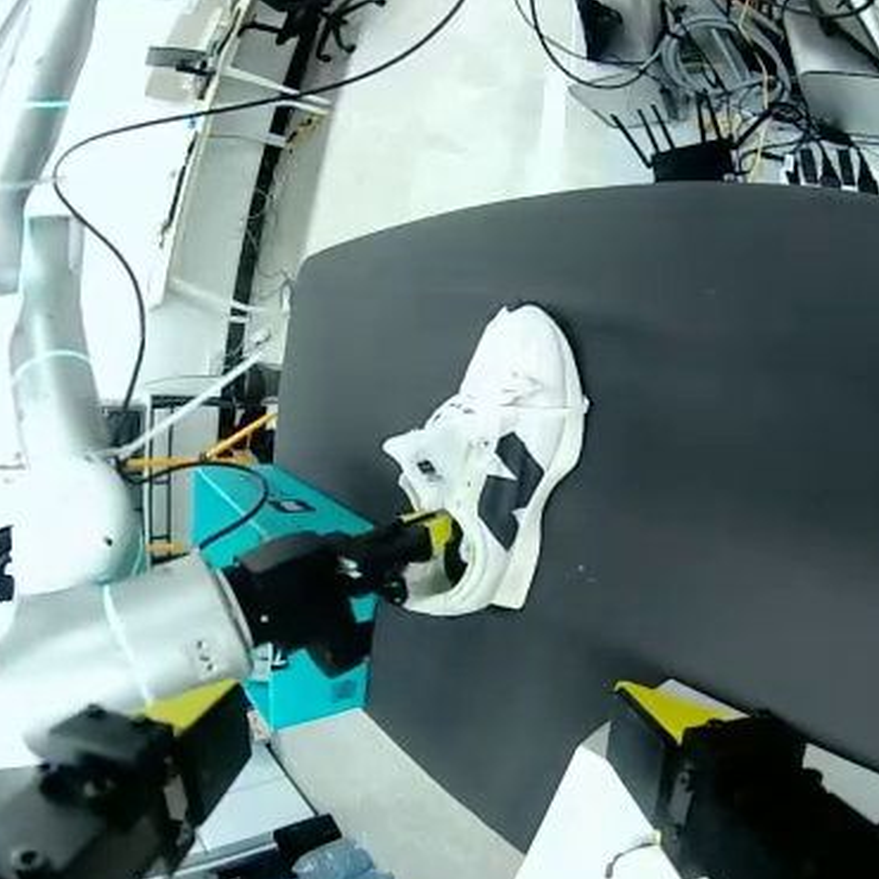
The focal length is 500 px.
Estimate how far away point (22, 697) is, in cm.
21.7
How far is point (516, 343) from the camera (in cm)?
39.7
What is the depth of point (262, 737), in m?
3.112
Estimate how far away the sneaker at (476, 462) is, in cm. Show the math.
Physical size ≈ 28.1 cm
Opposite edges: (422, 611), (534, 308)
Size in pixels = √((534 - 422)² + (611 - 308)²) = 323 px
Distance = focal length · physical size / size in pixels = 500 · 28.1 / 323 = 43.5 cm
